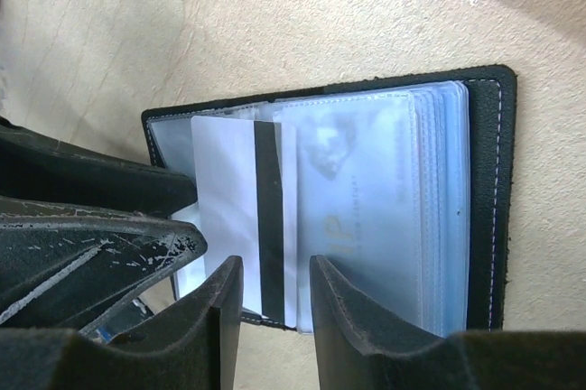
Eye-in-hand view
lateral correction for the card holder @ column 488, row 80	right
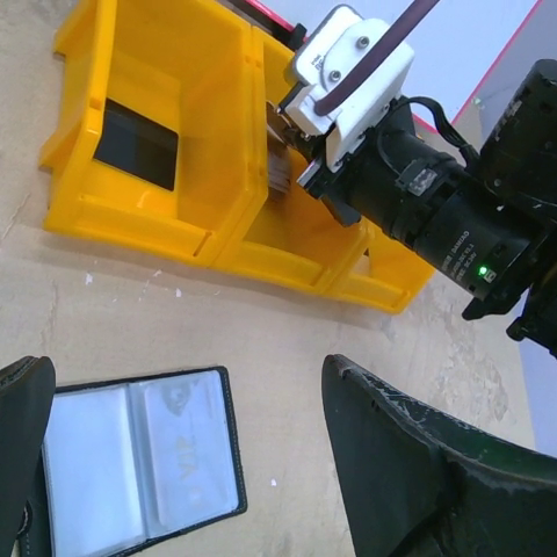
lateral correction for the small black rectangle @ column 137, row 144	left
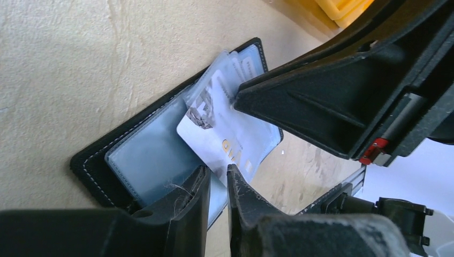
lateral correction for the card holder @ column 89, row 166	left
